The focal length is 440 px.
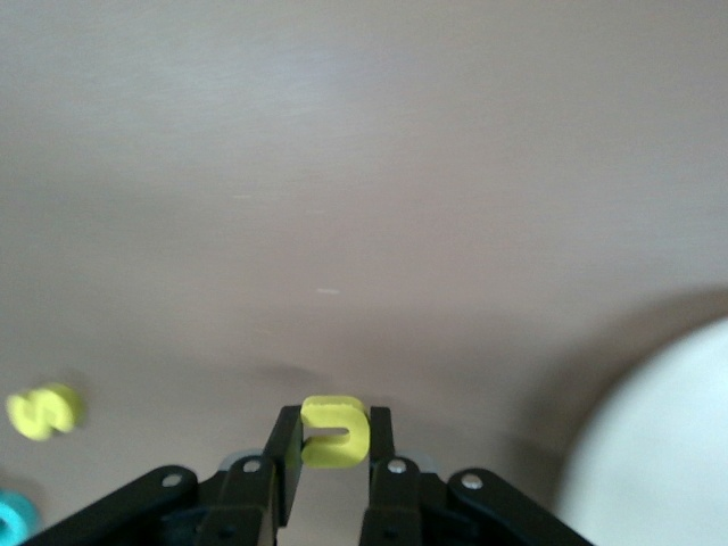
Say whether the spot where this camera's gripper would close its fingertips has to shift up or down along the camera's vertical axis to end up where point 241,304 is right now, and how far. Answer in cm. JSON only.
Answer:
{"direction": "up", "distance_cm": 4.7}

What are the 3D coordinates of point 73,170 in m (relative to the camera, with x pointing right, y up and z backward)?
(-0.125, 0.044, -0.185)

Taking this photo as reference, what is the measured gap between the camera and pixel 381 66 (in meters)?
0.179

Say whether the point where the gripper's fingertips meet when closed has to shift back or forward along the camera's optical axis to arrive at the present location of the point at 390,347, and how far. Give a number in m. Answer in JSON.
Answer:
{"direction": "forward", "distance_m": 0.028}

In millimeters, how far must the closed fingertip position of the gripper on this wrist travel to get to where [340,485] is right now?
50

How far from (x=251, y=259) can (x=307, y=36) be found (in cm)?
9.4

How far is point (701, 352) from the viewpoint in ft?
0.590

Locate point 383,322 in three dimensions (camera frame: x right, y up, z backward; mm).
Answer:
(7, -21, -190)

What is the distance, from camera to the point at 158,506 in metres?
0.101

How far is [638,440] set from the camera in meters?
0.184

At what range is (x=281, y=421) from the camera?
14.6 centimetres

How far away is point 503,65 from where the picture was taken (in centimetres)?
17.8

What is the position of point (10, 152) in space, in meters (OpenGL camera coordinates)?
(-0.151, 0.052, -0.185)

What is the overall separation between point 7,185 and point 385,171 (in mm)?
161

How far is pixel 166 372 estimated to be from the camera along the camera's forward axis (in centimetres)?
19.4

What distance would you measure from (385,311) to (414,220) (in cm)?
4.1

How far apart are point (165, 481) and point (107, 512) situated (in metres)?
0.013

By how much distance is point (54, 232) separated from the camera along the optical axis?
0.617ft

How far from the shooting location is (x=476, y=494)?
10.5 centimetres

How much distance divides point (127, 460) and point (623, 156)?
0.255m

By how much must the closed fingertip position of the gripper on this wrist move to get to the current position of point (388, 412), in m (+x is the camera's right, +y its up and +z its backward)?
(0.018, 0.012, 0.011)

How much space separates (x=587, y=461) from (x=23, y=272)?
25.6cm
